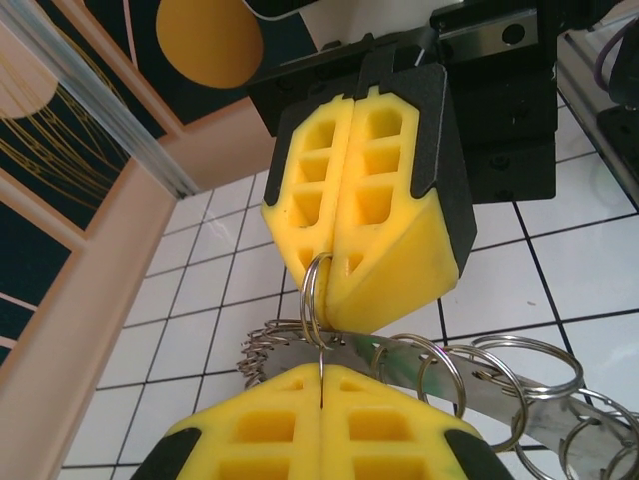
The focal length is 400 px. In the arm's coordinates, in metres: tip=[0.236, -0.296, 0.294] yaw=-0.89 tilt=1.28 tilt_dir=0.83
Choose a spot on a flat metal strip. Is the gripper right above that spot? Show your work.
Flat metal strip: at (399, 365)
Where the gripper would land: below the picture
Offset right in the picture ≈ 0.015 m
Offset up in the picture ≈ 0.011 m
Picture right, in the arm's axes = (cos(yaw), sin(yaw)) = (cos(-0.89), sin(-0.89)) = (0.629, -0.777)
Picture up, in the arm's axes = (-sin(yaw), cos(yaw)) = (0.777, 0.629)
Move = offset right * picture right + offset up * picture up = 0.015 * (0.629, -0.777) + 0.011 * (0.777, 0.629) = (0.018, -0.005) m
Target = tip + move = (0.236, -0.296) + (0.018, -0.005) = (0.254, -0.301) m
Length of the move = sqrt(0.018^2 + (-0.005)^2) = 0.019 m
Lined up (within 0.02 m)? 0.019 < 0.02, so yes
